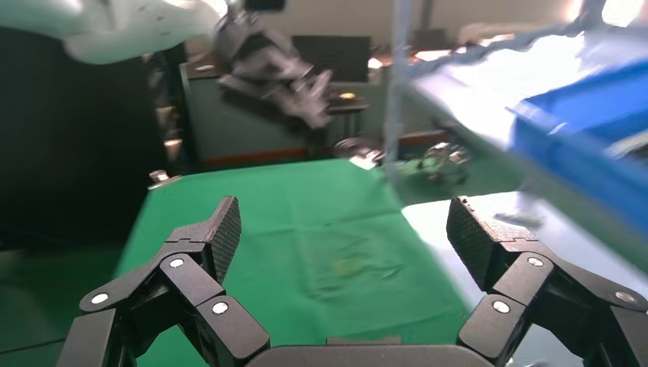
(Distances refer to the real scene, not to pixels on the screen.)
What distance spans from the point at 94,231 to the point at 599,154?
2.250 m

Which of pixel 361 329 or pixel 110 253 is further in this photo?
pixel 110 253

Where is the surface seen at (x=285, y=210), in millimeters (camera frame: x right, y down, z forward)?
(-92, 53, 757)

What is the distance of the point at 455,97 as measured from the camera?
1.874 feet

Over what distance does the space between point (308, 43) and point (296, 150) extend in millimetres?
804

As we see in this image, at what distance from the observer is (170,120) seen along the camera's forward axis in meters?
2.163

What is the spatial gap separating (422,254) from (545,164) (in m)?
0.321

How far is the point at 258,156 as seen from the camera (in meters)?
2.640

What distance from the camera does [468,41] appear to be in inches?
110.81

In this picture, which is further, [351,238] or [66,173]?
[66,173]

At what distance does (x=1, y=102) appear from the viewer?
1474 mm

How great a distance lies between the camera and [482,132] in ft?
1.488

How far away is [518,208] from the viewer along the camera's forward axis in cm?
92.2

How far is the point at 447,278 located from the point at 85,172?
73.15 inches

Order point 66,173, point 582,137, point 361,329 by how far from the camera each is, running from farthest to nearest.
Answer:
point 66,173 → point 361,329 → point 582,137

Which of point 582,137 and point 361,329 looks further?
point 361,329

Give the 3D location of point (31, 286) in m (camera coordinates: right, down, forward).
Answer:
(-1.525, 0.513, 1.710)

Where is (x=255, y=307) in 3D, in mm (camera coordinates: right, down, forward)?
(-114, 195, 538)

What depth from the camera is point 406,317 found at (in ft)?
1.709

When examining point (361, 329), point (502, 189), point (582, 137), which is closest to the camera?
point (582, 137)

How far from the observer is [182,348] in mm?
479

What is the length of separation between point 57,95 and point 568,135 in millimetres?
1918

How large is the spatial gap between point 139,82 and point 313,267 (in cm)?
142.9
